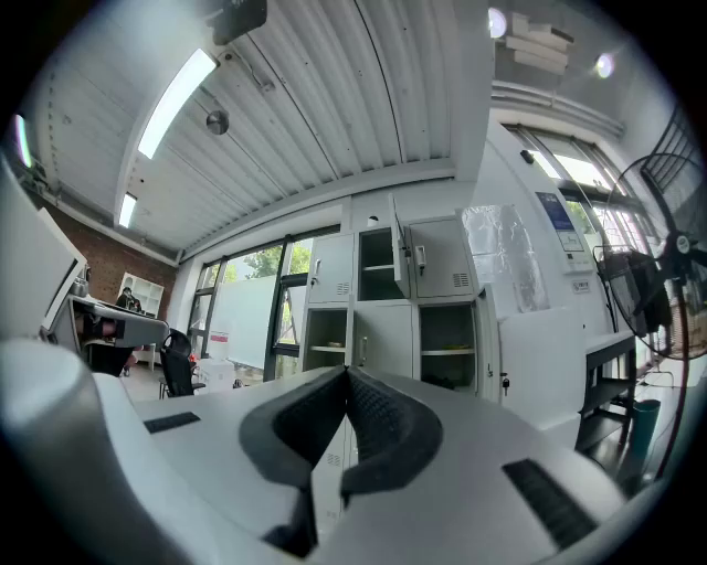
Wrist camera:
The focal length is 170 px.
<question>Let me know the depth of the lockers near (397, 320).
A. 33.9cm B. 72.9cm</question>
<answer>B</answer>
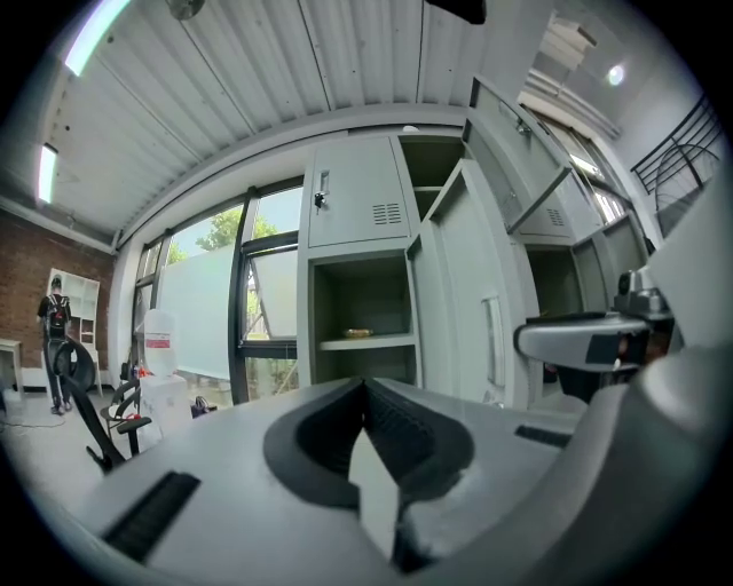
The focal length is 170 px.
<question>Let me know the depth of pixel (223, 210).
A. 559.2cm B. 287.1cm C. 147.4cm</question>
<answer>C</answer>
